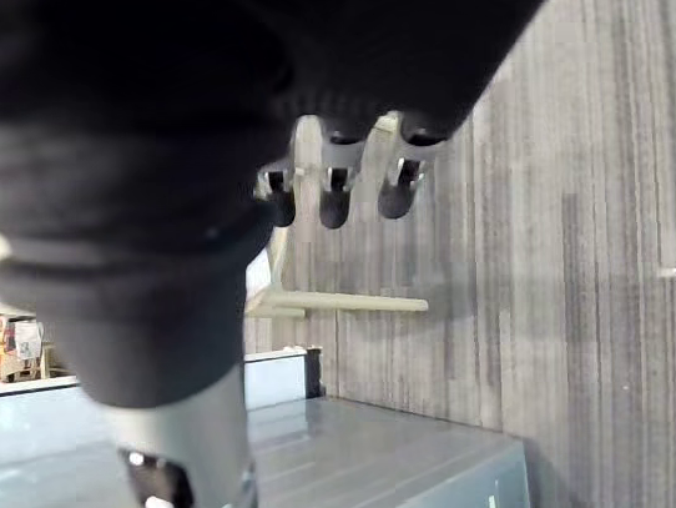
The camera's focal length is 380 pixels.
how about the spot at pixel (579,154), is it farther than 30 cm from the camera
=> Yes.
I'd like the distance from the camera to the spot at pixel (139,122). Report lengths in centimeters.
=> About 4.1 cm.
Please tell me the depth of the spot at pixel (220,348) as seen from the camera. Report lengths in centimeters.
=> About 6.1 cm.
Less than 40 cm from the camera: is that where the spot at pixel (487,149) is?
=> No.
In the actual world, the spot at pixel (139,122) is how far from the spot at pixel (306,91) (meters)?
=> About 0.030 m.
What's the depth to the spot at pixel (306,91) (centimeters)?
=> About 6.2 cm.
